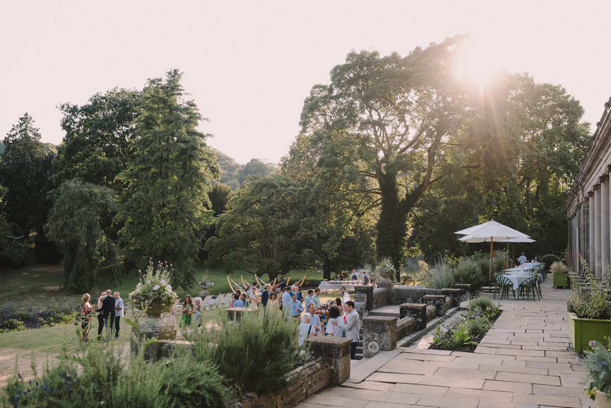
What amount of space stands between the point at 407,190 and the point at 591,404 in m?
23.9

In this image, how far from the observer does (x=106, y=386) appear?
2.83 metres

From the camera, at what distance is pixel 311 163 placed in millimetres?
36188

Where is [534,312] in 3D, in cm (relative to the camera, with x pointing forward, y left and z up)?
(1106, -585, -277)

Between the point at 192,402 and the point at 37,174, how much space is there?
1645 inches

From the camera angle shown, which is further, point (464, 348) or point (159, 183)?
point (159, 183)

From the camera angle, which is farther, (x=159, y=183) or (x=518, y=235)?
(x=159, y=183)

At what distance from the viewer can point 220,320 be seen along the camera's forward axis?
424 centimetres

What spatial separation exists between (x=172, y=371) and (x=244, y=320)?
110cm

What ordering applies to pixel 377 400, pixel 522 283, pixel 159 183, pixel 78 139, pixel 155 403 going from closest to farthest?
pixel 155 403 < pixel 377 400 < pixel 522 283 < pixel 159 183 < pixel 78 139

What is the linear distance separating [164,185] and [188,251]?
437 centimetres

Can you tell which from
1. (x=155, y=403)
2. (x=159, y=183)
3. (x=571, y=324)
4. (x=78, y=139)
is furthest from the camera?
(x=78, y=139)

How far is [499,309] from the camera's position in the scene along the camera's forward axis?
11.2m

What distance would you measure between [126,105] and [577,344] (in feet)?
108

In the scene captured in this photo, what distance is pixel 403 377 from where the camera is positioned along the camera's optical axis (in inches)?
219

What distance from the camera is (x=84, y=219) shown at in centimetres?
2533

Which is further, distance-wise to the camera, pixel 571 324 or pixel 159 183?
pixel 159 183

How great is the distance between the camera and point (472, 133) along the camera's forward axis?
22.8 m

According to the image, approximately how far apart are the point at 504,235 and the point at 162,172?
20199 mm

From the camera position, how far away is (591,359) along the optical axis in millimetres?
3580

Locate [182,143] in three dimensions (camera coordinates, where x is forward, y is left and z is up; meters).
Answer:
(26.86, 7.63, 3.76)

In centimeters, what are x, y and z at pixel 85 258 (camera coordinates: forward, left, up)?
(2664, 1352, -335)

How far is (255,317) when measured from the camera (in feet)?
13.9
